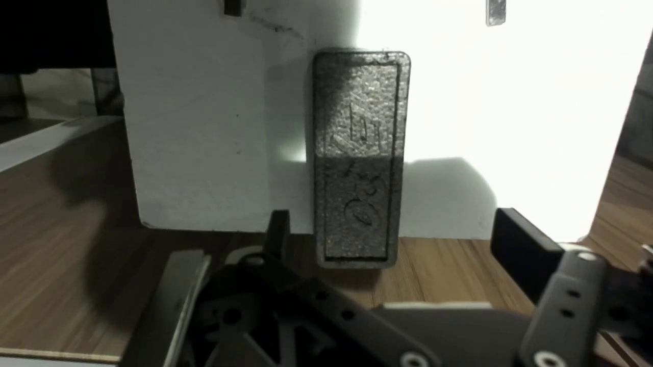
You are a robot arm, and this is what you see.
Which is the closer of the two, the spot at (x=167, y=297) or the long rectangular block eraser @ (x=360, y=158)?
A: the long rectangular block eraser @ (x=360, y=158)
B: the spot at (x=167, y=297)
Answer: B
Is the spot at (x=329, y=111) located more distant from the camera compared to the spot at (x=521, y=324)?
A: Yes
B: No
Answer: A
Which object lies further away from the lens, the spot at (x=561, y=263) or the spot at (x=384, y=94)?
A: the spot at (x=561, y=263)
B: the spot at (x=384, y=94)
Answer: B
